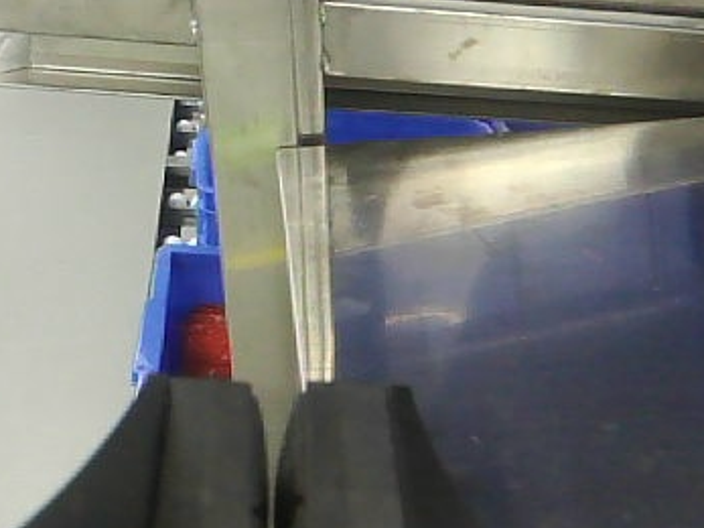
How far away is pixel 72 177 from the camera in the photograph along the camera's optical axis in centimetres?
213.5

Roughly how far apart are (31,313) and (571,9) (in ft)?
4.285

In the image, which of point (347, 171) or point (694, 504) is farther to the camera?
point (347, 171)

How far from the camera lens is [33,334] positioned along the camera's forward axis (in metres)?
1.607

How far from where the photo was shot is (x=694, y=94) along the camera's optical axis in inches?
22.33

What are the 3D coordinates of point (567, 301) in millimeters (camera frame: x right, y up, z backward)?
(79, -14, -388)

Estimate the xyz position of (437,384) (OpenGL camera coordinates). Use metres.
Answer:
(0.027, -0.039, -0.335)

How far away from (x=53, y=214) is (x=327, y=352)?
1.741m

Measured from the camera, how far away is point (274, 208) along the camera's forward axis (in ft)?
1.795

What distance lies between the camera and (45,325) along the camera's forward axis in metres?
1.632

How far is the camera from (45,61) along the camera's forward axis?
543mm

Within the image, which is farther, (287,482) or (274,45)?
(274,45)

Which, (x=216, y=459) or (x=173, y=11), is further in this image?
(x=173, y=11)

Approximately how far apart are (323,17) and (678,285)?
0.735ft

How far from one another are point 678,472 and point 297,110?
0.961 feet

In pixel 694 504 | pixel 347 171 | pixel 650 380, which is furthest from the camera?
pixel 347 171

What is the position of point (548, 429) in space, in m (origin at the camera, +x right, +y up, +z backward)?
(0.059, -0.050, -0.317)

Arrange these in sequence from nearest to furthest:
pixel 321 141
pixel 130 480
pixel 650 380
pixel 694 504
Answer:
pixel 130 480 → pixel 694 504 → pixel 650 380 → pixel 321 141

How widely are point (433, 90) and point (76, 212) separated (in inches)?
61.55

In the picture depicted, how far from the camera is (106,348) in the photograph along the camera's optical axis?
1.570 m

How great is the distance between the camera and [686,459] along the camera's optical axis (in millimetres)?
307

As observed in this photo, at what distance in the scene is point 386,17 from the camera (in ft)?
1.706

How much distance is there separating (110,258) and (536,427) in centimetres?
159.0
